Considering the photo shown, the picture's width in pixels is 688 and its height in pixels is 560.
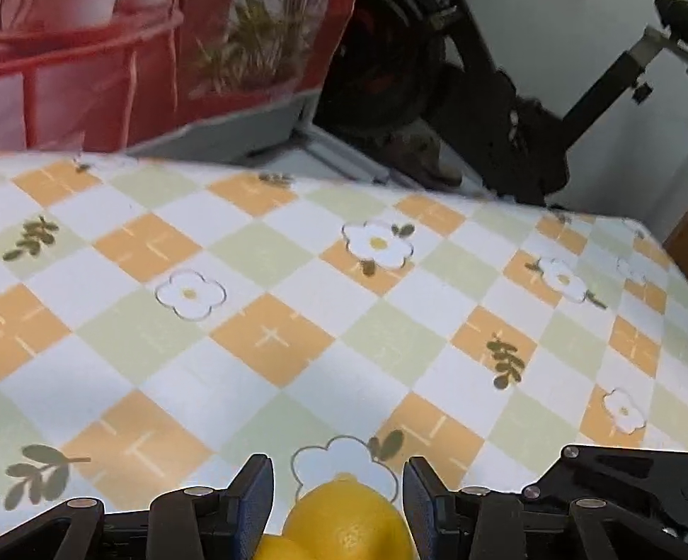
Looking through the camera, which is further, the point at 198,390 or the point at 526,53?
the point at 526,53

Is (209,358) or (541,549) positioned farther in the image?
(209,358)

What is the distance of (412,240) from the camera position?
0.422 m

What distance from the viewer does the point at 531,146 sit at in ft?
3.772

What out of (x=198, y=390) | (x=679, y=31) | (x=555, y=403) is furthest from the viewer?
(x=679, y=31)

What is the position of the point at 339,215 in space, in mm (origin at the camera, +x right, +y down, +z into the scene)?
(-4, -52, 421)

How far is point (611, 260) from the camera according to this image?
0.512m

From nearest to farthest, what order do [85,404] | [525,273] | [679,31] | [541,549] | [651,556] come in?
[651,556] < [541,549] < [85,404] < [525,273] < [679,31]

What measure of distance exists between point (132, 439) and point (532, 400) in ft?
0.818

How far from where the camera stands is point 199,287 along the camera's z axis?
320 millimetres

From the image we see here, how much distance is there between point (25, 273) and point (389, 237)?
0.266m

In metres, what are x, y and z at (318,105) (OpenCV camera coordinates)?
(-0.069, -0.485, 1.417)

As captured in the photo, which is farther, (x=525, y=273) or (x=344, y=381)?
(x=525, y=273)

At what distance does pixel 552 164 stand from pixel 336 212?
0.915 metres

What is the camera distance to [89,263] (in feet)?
1.014

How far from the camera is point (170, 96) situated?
896mm

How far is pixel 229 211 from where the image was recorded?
384 millimetres

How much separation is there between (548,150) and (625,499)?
1.089 meters

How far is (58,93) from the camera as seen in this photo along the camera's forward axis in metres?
0.683

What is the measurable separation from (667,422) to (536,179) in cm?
93.1

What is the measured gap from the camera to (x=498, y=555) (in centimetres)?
7.4

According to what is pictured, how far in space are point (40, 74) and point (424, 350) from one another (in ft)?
2.195

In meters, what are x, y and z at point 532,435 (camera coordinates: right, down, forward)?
(0.120, 0.095, 0.309)
